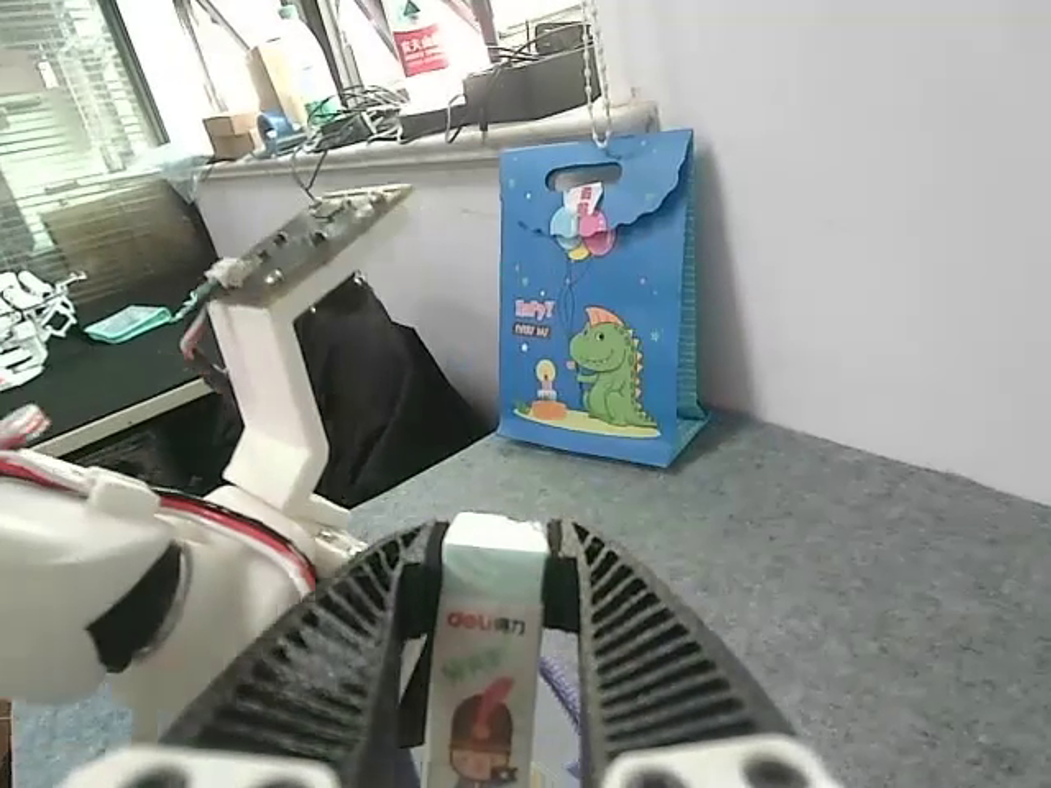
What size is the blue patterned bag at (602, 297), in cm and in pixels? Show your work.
Real size: about 25.0 cm
Edges: (602, 150), (602, 455)
Size in the image = 455 - 150 = 305 px
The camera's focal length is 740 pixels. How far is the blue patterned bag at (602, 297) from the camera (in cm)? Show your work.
Distance = focal length * real size / size in the image = 740 * 25.0 / 305 = 60.7 cm
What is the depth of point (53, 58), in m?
1.851
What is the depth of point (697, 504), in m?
0.540
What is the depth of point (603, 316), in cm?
62.0
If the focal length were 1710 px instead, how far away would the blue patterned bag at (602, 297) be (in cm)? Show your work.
Distance = focal length * real size / size in the image = 1710 * 25.0 / 305 = 140.2 cm
